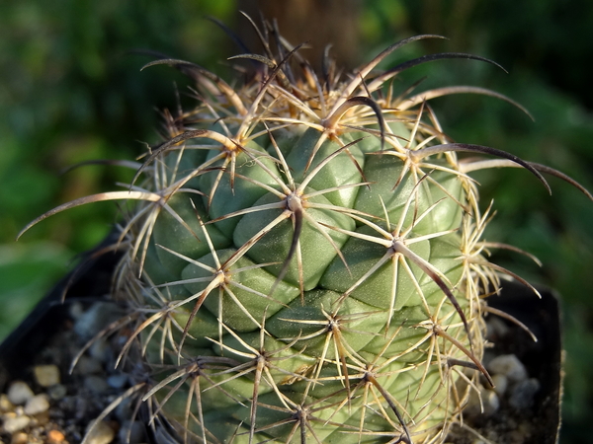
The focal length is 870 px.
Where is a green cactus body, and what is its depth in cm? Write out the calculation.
Position in the image: (308, 268)
Opposite edges: (267, 79), (347, 440)
Size in pixels = sqrt((347 - 267)**2 + (440 - 79)**2) = 370 px
Real size ~ 5.2 cm
Distance from the camera = focal length * real size / size in pixels = 870 * 5.2 / 370 = 12.2 cm
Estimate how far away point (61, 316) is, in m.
0.16
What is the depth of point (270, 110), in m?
0.13
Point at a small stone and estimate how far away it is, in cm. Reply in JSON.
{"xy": [508, 367], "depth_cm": 15.0}
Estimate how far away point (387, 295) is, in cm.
11.8
